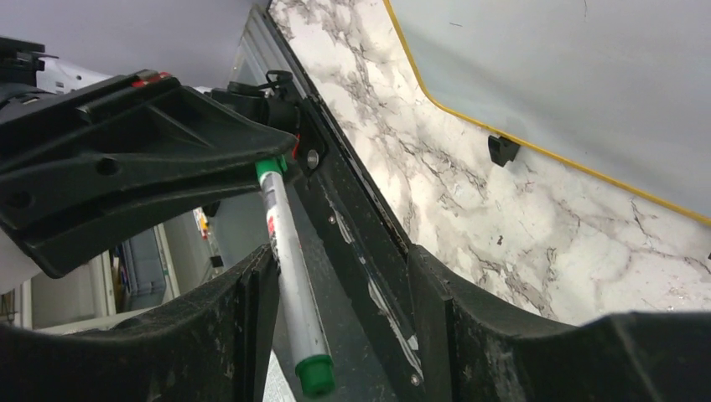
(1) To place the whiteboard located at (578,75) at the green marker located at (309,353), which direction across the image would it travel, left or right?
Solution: left
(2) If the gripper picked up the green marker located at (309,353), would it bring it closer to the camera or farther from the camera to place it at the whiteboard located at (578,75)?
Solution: farther
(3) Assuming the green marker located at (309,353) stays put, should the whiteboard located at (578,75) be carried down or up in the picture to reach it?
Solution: down
